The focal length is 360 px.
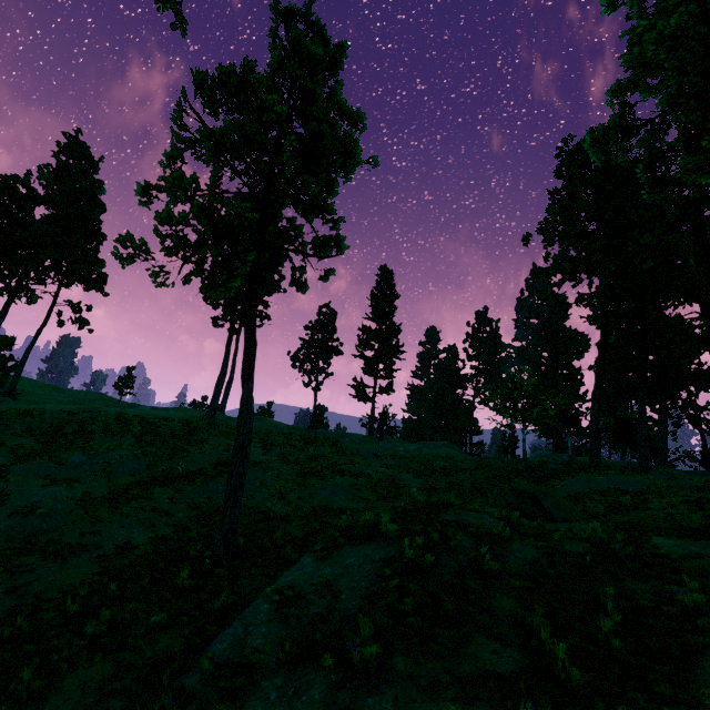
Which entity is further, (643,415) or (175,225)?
(643,415)

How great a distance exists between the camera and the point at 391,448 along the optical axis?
41312 millimetres

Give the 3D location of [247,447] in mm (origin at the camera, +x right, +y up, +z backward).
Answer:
(-3642, -3152, -12078)

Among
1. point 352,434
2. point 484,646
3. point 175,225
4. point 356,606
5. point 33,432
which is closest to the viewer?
point 484,646

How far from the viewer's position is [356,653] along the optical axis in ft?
16.5

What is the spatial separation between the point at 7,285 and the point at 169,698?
166 ft

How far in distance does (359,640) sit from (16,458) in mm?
23994

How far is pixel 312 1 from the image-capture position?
15.6m

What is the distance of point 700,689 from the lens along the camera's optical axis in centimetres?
474

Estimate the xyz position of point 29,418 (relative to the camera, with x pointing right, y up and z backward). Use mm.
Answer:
(-24477, -4795, -26688)

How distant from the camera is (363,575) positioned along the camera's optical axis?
24.3 ft

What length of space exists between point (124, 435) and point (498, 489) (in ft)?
89.0

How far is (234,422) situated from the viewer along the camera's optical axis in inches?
1532

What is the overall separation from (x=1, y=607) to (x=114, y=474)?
11646 mm

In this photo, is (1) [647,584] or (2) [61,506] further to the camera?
(2) [61,506]

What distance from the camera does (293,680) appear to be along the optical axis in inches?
210

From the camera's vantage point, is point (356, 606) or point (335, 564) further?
point (335, 564)

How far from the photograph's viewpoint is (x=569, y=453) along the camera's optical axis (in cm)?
2912

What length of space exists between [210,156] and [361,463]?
21.6m

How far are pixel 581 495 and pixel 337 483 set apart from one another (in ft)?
43.6

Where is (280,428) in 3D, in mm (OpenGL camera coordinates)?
(-8233, -8111, -39031)

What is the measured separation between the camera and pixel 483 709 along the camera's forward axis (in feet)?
14.5

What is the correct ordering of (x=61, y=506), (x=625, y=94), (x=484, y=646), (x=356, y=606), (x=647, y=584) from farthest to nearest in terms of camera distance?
(x=61, y=506)
(x=625, y=94)
(x=647, y=584)
(x=356, y=606)
(x=484, y=646)
